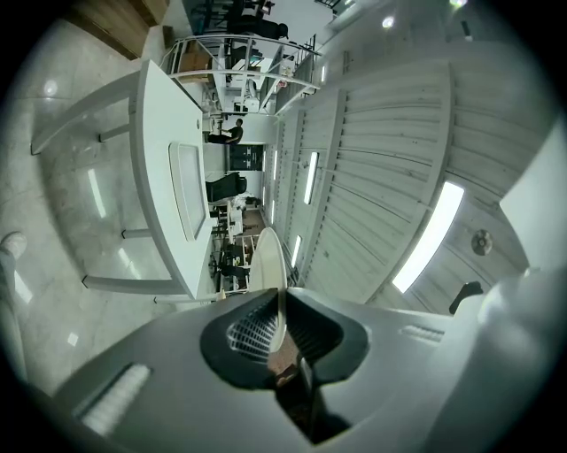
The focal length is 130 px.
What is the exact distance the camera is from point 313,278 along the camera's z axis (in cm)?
287.8

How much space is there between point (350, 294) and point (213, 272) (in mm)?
2783

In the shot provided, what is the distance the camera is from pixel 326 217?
7.758ft

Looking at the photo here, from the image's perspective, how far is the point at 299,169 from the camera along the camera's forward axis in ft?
10.253

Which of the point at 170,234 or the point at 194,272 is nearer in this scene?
the point at 170,234

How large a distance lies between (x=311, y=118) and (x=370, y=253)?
2960mm

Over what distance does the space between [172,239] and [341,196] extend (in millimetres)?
2109

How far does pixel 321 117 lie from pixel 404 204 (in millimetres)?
2279

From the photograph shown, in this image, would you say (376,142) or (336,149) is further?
(336,149)

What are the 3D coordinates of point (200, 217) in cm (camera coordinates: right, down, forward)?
(-34.6, -3.1, 50.7)

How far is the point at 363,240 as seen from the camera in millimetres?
1607

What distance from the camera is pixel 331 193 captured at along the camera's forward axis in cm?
216.7

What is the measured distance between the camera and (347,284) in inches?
73.94

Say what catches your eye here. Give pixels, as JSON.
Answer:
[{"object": "plate", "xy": [271, 260]}]

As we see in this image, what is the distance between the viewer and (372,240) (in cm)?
147.5

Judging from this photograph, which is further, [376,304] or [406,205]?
[376,304]

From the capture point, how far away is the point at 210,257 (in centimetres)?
272.2

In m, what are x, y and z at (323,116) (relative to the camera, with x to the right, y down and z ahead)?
(0.774, -2.082, 2.089)
